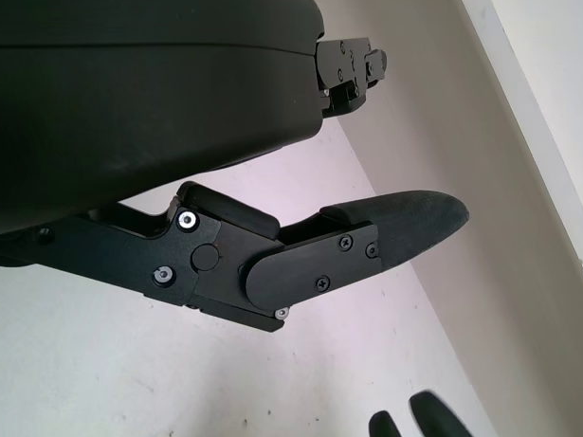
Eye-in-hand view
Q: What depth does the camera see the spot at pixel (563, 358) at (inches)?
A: approximately 22.9 inches
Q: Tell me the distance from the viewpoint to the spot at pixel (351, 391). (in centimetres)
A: approximately 35.1 centimetres
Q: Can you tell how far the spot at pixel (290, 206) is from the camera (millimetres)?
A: approximately 409 millimetres
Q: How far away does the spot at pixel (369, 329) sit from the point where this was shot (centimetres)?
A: approximately 42.6 centimetres
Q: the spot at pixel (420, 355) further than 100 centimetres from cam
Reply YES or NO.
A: NO
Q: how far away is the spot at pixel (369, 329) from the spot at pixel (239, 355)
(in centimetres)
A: approximately 21.2 centimetres
